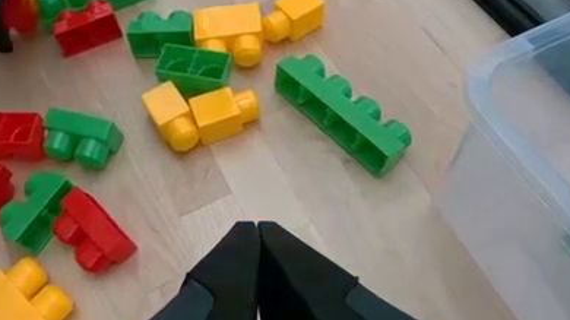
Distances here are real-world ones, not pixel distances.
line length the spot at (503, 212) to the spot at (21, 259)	35.2cm.
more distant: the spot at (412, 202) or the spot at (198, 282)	The spot at (412, 202).
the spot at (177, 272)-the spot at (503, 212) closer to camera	The spot at (503, 212).
